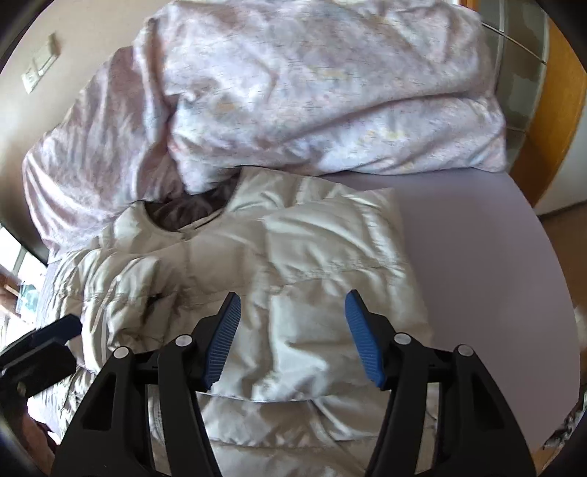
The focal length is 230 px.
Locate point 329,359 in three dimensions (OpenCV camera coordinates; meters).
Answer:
(0.024, 0.078, 0.132)

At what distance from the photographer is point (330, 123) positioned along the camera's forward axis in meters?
0.267

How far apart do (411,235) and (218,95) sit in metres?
0.309

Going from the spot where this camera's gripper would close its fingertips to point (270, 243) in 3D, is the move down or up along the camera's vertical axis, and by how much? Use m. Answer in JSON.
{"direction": "up", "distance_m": 0.032}

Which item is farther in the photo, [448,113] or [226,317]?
[448,113]

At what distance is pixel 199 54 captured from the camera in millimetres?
207

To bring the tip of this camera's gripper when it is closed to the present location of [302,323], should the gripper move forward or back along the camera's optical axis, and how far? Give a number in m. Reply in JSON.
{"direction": "forward", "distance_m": 0.023}

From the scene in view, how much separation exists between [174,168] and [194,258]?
7.53 inches

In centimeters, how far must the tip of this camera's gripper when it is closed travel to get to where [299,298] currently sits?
3.7

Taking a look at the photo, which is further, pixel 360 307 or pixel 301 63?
pixel 301 63

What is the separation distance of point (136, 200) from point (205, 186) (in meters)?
0.135

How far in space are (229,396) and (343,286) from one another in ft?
0.421

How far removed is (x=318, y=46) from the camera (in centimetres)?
19.5

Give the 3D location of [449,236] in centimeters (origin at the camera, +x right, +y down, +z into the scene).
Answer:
(19.7, -0.3, 23.6)

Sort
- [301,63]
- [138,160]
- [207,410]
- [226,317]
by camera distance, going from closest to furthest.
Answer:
[226,317], [207,410], [301,63], [138,160]

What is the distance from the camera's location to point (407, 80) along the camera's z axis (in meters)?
0.210

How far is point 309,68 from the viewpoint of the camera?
0.695 feet

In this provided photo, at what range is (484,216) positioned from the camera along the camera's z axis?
0.782ft

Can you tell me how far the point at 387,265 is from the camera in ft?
0.544

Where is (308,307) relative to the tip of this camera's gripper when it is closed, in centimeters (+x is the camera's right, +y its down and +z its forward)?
(1.1, 1.3, 2.9)

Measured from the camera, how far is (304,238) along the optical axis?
0.197 metres

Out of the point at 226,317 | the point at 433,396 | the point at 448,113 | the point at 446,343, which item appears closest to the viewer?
the point at 226,317

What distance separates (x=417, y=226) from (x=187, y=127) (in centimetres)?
33.8

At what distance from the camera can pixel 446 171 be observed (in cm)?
29.5

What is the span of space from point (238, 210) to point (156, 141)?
0.180 meters

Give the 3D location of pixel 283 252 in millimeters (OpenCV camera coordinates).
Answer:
(-8, 12, 196)

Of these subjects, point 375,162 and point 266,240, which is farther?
point 375,162
